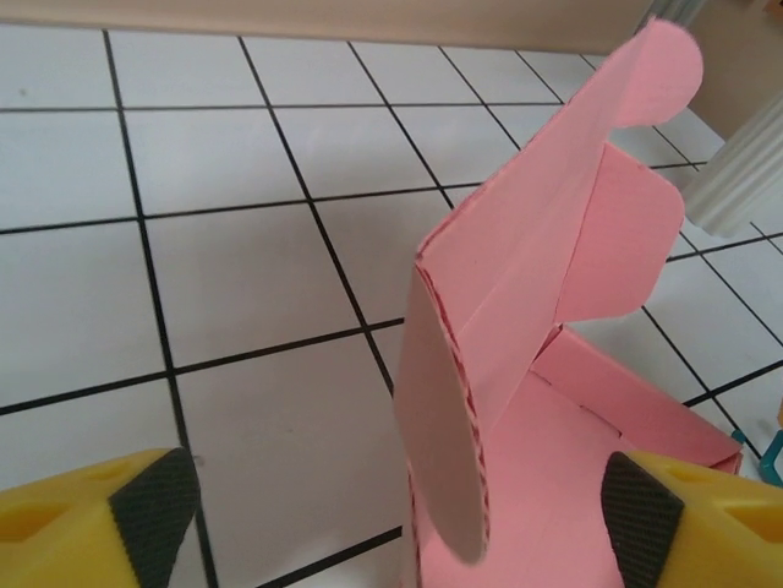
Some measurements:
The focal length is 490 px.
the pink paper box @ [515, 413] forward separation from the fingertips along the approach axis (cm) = 13.4
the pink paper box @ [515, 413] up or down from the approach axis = down
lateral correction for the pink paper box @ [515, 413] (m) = 0.065 right
